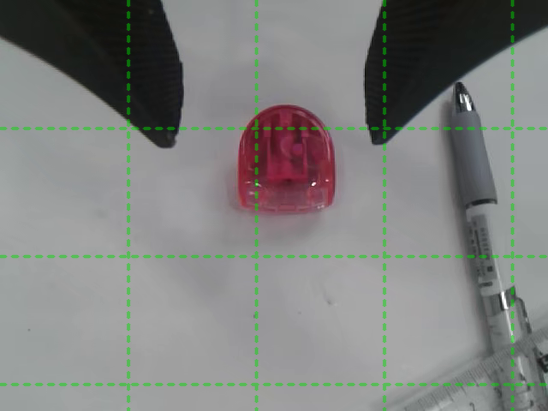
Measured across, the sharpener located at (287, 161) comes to 36 millimeters.
